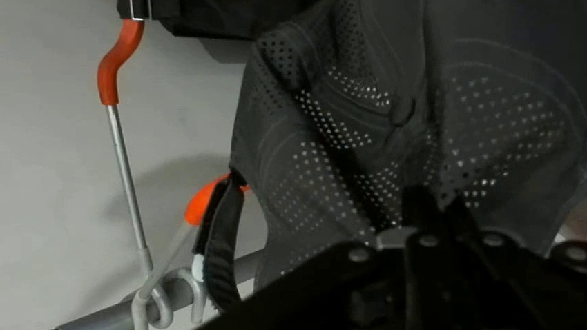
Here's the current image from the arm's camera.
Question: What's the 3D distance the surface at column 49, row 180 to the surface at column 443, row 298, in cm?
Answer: I get 80.1 cm.

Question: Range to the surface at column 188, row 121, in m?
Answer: Depth: 1.066 m.

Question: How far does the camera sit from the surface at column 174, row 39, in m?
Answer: That's 1.362 m.

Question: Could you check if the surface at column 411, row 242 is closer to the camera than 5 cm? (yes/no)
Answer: no

